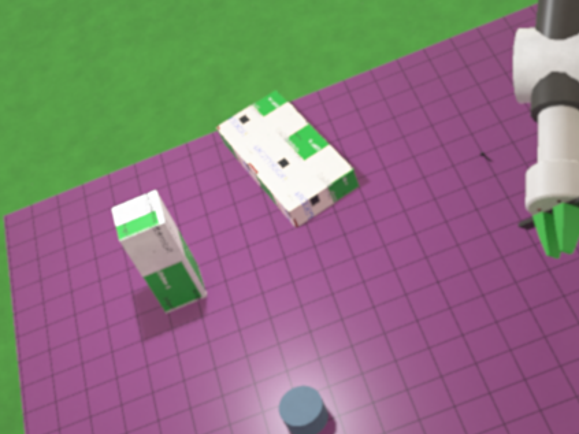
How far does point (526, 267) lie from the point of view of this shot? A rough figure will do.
roughly 1.5 m

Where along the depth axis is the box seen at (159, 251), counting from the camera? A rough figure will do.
roughly 1.5 m

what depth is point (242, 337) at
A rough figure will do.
roughly 1.6 m

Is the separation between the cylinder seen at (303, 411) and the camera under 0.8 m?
no

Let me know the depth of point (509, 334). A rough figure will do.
roughly 1.4 m

